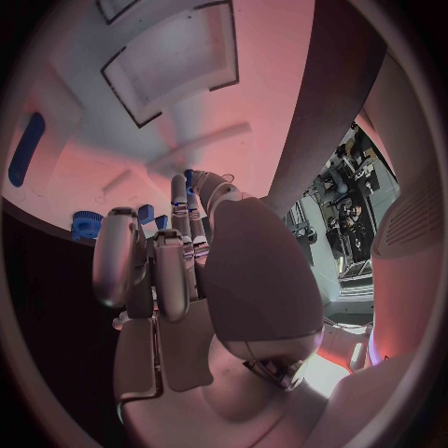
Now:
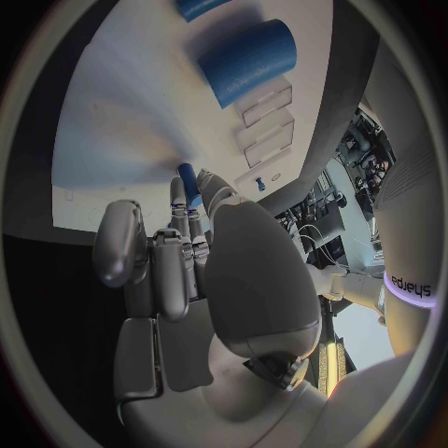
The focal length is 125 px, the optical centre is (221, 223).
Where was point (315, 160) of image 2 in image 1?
[292, 174]
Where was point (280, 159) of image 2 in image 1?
[227, 139]
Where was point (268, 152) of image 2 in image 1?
[180, 96]
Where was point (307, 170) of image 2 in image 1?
[280, 188]
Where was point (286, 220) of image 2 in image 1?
hidden
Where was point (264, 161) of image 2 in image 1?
[196, 138]
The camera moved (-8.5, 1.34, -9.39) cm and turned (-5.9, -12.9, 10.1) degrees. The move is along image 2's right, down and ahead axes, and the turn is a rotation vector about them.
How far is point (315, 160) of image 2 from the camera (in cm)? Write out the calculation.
Match in image 1: (292, 174)
Lens distortion: too large to triangulate
Depth ≈ 26.0 cm
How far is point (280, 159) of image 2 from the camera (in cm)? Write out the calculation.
Match in image 1: (227, 139)
Lens distortion: too large to triangulate
Depth ≈ 19.1 cm
